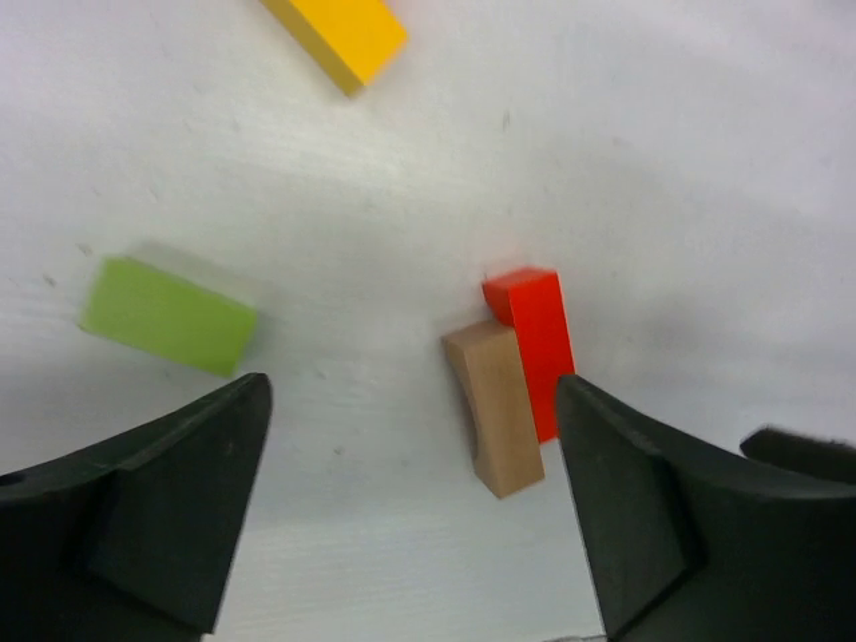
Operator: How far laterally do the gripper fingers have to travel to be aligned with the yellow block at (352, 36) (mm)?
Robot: Left: 19 mm
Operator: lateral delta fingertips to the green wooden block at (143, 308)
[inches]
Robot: Left: 3 in
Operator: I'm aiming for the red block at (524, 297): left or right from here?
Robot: Right
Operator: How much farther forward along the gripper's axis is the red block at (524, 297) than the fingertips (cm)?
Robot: 8 cm
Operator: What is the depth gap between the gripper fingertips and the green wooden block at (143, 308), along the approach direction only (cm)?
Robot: 4 cm
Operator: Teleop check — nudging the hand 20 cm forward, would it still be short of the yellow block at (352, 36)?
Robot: No
